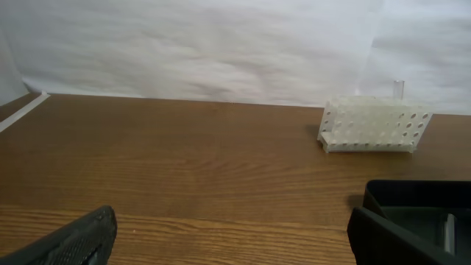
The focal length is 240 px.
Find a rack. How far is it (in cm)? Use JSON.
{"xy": [372, 125], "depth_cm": 43.6}
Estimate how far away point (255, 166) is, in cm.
41.0
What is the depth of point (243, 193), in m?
0.354
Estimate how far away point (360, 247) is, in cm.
8.5
